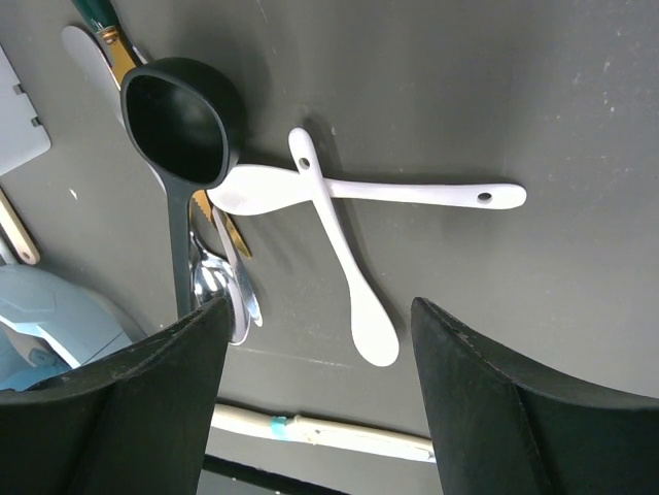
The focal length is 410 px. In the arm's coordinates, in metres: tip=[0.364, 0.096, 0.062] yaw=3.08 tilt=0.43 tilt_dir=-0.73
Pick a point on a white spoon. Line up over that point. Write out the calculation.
White spoon: at (374, 334)
Spot straight below the gripper: (350, 247)
Offset right in the image ≈ 0.015 m
Offset up in the image ≈ -0.051 m
Image right, in the arm's axes = (cos(yaw), sin(yaw)) = (cos(3.08), sin(3.08)) = (-0.998, 0.062)
Image up, in the arm's axes = (-sin(yaw), cos(yaw)) = (-0.062, -0.998)
Move = offset right × image right + offset up × image up = 0.015 × (-0.998, 0.062) + (-0.051) × (-0.062, -0.998) = (-0.012, 0.052) m
Target = tip + move = (0.364, 0.096) + (-0.012, 0.052) = (0.352, 0.148) m
Length of the move = √((-0.012)² + 0.052²) = 0.053 m
Lined up to begin with (within 0.02 m)? 0.053 ≥ 0.02, so no
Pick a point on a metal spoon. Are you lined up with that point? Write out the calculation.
Metal spoon: at (211, 273)
Spot straight below the gripper: (350, 247)
Offset right in the image ≈ -0.077 m
Offset up in the image ≈ -0.036 m
Image right, in the arm's axes = (cos(yaw), sin(yaw)) = (cos(3.08), sin(3.08)) = (-0.998, 0.062)
Image up, in the arm's axes = (-sin(yaw), cos(yaw)) = (-0.062, -0.998)
Move = offset right × image right + offset up × image up = -0.077 × (-0.998, 0.062) + (-0.036) × (-0.062, -0.998) = (0.079, 0.031) m
Target = tip + move = (0.364, 0.096) + (0.079, 0.031) = (0.443, 0.127) m
Length of the move = √(0.079² + 0.031²) = 0.085 m
Lined up (within 0.02 m)? 0.085 ≥ 0.02, so no
